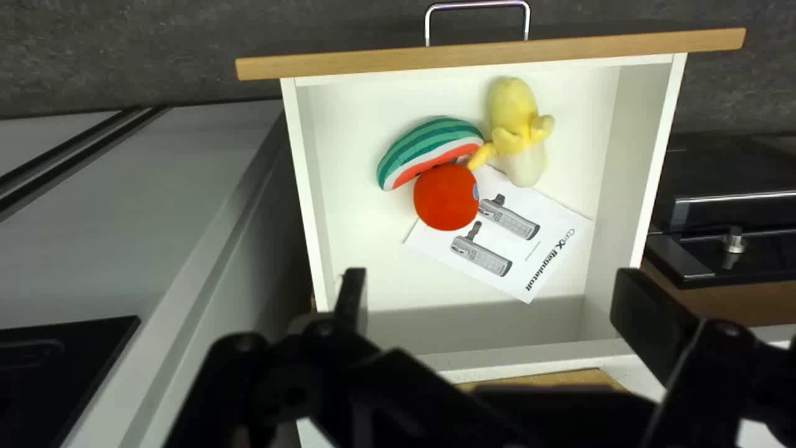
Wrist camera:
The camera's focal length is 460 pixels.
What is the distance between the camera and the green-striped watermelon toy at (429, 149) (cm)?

Around 51.2 cm

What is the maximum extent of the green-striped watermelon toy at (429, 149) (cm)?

Around 12.4 cm

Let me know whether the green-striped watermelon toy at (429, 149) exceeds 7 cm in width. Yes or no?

No

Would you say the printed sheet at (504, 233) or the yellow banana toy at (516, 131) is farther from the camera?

The printed sheet

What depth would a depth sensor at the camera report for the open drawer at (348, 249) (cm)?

Around 62.5 cm

